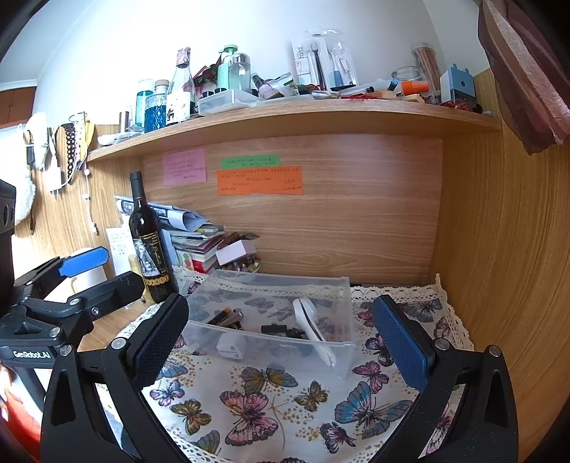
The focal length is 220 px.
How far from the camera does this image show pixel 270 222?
50.9 centimetres

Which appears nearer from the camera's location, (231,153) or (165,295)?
(165,295)

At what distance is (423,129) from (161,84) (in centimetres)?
46.4

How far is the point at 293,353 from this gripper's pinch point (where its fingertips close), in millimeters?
166

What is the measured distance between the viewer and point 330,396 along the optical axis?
221 mm

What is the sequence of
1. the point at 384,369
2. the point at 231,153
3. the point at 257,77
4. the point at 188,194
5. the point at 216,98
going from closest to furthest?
1. the point at 216,98
2. the point at 384,369
3. the point at 257,77
4. the point at 231,153
5. the point at 188,194

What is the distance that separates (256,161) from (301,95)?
0.846ft

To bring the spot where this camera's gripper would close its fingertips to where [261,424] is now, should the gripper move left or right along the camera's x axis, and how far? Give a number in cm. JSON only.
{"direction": "left", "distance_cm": 2.2}

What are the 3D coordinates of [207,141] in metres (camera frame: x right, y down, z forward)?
(-0.152, -0.200, 0.418)

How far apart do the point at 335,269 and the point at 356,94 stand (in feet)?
1.264

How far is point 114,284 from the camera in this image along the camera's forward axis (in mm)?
98

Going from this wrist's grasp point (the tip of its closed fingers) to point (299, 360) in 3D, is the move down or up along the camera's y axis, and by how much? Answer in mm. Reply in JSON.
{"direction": "down", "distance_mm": 125}

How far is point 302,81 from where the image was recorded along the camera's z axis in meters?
0.352

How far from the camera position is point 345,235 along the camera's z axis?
0.472m

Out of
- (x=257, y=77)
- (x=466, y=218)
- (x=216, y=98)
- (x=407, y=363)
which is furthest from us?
(x=257, y=77)

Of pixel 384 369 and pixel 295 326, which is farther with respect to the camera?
pixel 295 326

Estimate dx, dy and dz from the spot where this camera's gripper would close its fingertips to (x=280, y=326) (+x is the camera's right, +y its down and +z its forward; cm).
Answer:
(0.0, 11.7, 22.4)

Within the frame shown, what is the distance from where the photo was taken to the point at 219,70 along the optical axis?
1.140 feet

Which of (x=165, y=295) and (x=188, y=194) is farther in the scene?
(x=188, y=194)

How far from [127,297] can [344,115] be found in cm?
28.4

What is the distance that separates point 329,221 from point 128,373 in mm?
458

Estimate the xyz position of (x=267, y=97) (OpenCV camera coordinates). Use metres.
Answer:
(-0.016, -0.186, 0.252)

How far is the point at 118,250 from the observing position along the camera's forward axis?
0.444 metres

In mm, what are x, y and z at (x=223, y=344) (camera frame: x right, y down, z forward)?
(-78, 151, 275)

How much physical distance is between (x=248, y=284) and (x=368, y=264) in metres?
0.275

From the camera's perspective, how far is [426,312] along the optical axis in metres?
0.334

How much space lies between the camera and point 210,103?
224 mm
